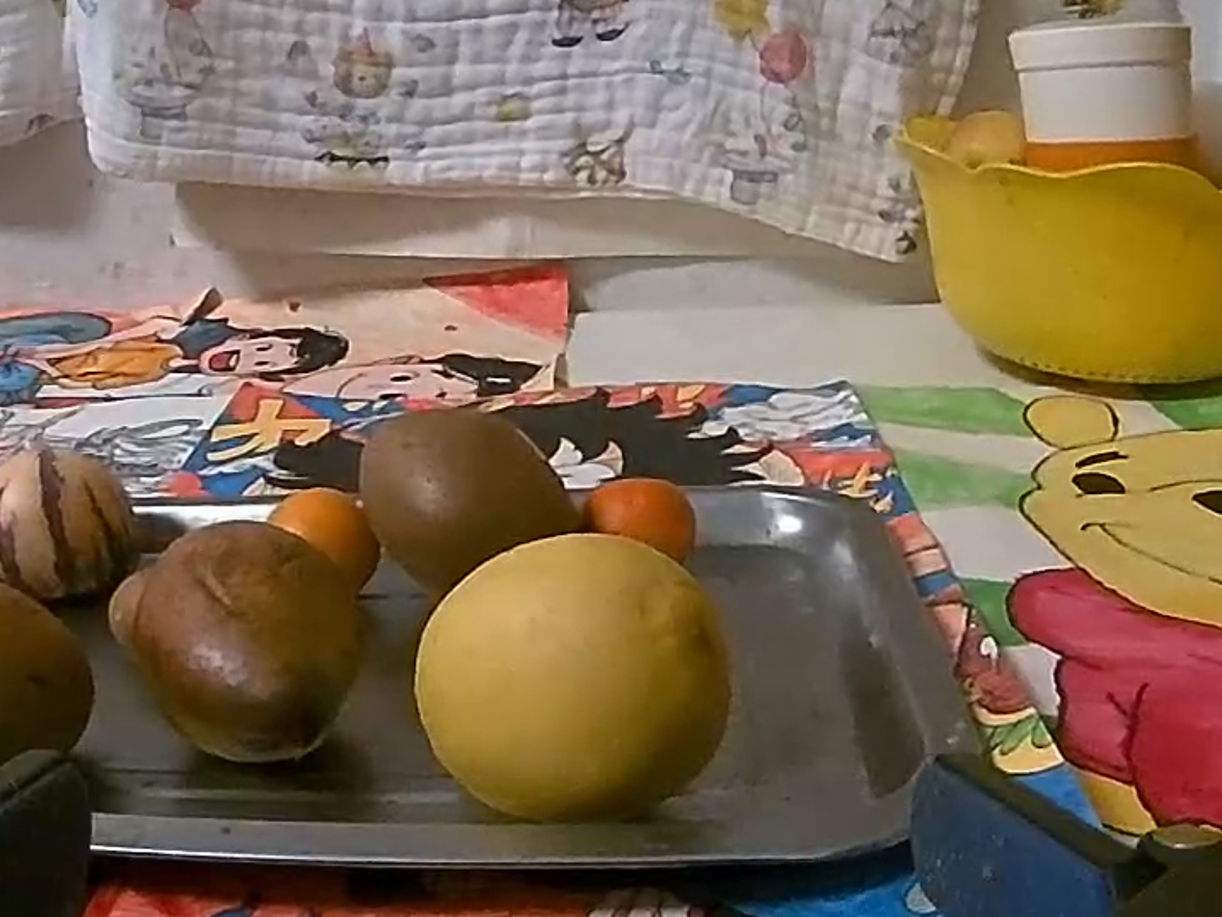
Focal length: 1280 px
[request] At what distance from the camera does the kiwi at (452, 491) appear in centimeters? Return JSON.
[reply] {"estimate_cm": 33.8}
[request] At what distance from the camera does the yellow bowl appear in centimeters? Return JSON.
[reply] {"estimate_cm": 45.9}
[request] At what distance from the camera does the metal tray appear in centimeters? Return JSON.
[reply] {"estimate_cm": 30.4}
[request] At what distance from the camera does the round yellow fruit at (575, 669) appear in centimeters? Return JSON.
[reply] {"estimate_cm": 22.4}
[request] What gripper opening do I need for the round yellow fruit at (575, 669) in centimeters? Return JSON.
[reply] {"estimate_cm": 6.0}
